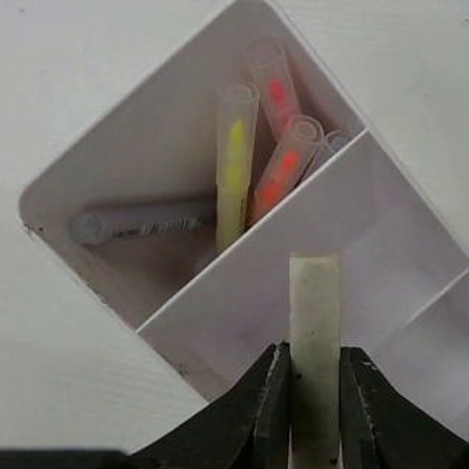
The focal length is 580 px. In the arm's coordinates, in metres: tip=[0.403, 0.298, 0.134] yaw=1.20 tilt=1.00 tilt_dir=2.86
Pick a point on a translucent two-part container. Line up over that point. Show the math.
Translucent two-part container: pixel (456, 379)
Going straight down, the gripper lands at: (313, 358)
Offset right in the picture ~ 0.046 m
Offset up in the picture ~ -0.009 m
Picture right, in the arm's axes = (cos(yaw), sin(yaw)) = (cos(1.20), sin(1.20)) = (0.362, 0.932)
Picture up, in the arm's axes = (-sin(yaw), cos(yaw)) = (-0.932, 0.362)
Move = offset right * picture right + offset up * picture up = 0.046 * (0.362, 0.932) + (-0.009) * (-0.932, 0.362) = (0.025, 0.040) m
Target = tip + move = (0.403, 0.298) + (0.025, 0.040) = (0.428, 0.338) m
Distance to move = sqrt(0.025**2 + 0.040**2) = 0.047 m
Lined up before the move (within 0.02 m)? 0.047 >= 0.02, so no
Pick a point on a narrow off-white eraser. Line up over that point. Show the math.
Narrow off-white eraser: pixel (313, 273)
Going straight down, the gripper lands at: (313, 358)
Offset right in the picture ~ 0.003 m
Offset up in the picture ~ 0.020 m
Picture right, in the arm's axes = (cos(yaw), sin(yaw)) = (cos(1.20), sin(1.20)) = (0.362, 0.932)
Picture up, in the arm's axes = (-sin(yaw), cos(yaw)) = (-0.932, 0.362)
Move = offset right * picture right + offset up * picture up = 0.003 * (0.362, 0.932) + 0.020 * (-0.932, 0.362) = (-0.018, 0.010) m
Target = tip + move = (0.403, 0.298) + (-0.018, 0.010) = (0.385, 0.308) m
Distance to move = sqrt((-0.018)**2 + 0.010**2) = 0.021 m
Lined up before the move (within 0.02 m)? 0.021 >= 0.02, so no
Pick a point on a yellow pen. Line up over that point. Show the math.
Yellow pen: pixel (238, 98)
Going straight down, the gripper lands at: (313, 358)
Offset right in the picture ~ -0.027 m
Offset up in the picture ~ 0.082 m
Picture right, in the arm's axes = (cos(yaw), sin(yaw)) = (cos(1.20), sin(1.20)) = (0.362, 0.932)
Picture up, in the arm's axes = (-sin(yaw), cos(yaw)) = (-0.932, 0.362)
Move = offset right * picture right + offset up * picture up = -0.027 * (0.362, 0.932) + 0.082 * (-0.932, 0.362) = (-0.086, 0.005) m
Target = tip + move = (0.403, 0.298) + (-0.086, 0.005) = (0.317, 0.303) m
Distance to move = sqrt((-0.086)**2 + 0.005**2) = 0.086 m
Lined up before the move (within 0.02 m)? 0.086 >= 0.02, so no
